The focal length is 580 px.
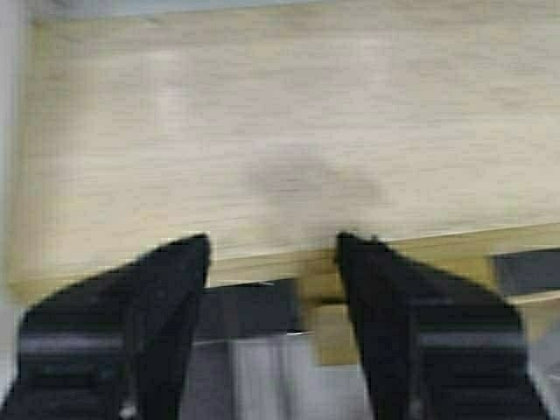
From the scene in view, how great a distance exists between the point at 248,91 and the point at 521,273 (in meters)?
0.94

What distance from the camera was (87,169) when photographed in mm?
809

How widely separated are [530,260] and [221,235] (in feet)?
3.38

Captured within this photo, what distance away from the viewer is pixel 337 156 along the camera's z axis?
0.82m

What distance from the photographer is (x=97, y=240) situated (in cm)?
75.0

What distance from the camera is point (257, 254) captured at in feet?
2.43

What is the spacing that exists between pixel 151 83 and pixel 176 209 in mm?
239

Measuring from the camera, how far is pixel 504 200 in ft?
2.55

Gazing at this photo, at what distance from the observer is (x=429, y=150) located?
32.49 inches

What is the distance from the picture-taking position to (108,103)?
87.3 cm

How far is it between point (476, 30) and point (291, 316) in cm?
76.4

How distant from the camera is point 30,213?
2.526 ft

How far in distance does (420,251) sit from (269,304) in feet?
2.34

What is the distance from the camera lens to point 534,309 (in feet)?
2.28

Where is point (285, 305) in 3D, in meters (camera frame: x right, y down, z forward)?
(0.012, 0.196, 1.430)

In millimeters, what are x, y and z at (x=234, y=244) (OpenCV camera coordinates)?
(-59, 24, 749)

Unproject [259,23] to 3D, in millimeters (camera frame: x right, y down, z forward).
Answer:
(-35, -338, 966)

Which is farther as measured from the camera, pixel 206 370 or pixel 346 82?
pixel 206 370

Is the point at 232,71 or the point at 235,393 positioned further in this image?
the point at 235,393

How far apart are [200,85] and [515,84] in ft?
1.58
